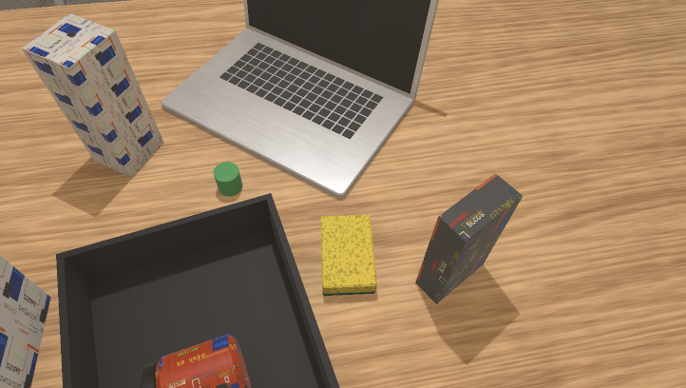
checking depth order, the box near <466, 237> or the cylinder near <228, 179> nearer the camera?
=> the box
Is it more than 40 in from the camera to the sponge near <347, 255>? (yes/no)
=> no
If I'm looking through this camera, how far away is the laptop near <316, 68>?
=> 33.7 in
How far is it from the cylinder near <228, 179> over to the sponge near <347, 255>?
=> 8.0 in
